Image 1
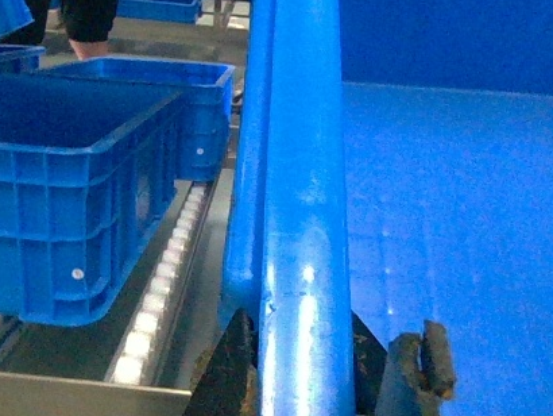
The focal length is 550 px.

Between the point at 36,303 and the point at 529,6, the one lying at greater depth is the point at 36,303.
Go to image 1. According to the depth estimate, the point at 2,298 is 48 cm from the camera.
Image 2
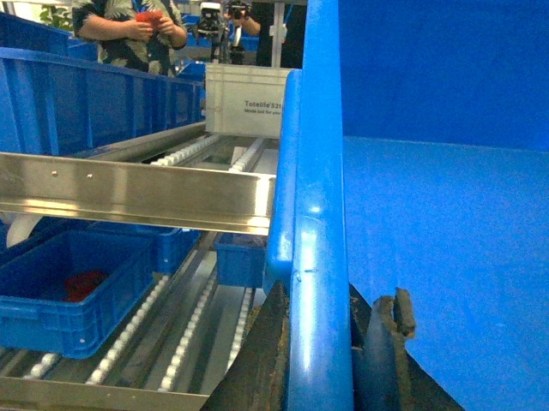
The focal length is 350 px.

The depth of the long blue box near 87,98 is 64 cm.
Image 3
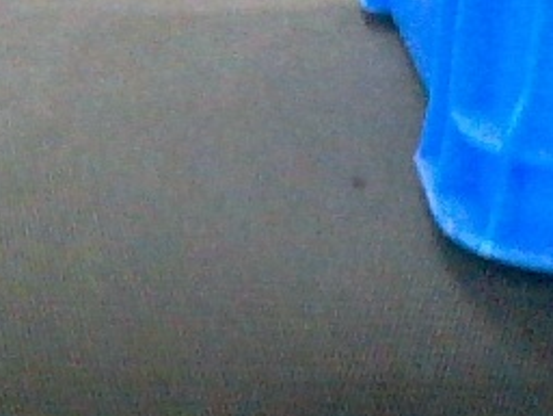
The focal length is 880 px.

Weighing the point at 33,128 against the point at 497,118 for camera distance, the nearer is the point at 497,118.
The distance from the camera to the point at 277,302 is 23 cm.
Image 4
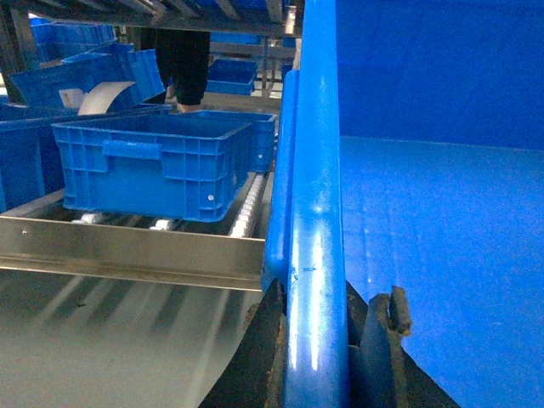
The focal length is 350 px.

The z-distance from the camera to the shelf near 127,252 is 62 cm.
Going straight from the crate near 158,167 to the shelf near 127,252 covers 17 cm.
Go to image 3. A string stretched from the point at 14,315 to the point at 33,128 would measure 13 cm.
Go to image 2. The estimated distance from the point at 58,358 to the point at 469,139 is 104 cm.
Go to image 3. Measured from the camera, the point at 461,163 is 23 cm away.
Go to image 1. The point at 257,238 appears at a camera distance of 10 cm.
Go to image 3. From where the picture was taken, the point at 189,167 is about 30 cm away.
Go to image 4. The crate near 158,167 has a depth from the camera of 64 cm.
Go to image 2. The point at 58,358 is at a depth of 89 cm.
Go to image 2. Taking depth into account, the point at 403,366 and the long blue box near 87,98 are 73 cm apart.
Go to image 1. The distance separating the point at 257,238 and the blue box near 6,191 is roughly 40 cm.
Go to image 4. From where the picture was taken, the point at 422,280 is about 25 cm away.
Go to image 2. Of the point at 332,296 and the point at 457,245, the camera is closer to the point at 332,296.
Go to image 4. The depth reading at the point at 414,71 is 27 cm.
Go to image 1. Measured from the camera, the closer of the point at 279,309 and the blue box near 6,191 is the point at 279,309.
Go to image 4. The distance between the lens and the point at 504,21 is 23 cm.
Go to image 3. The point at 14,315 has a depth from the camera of 23 cm.
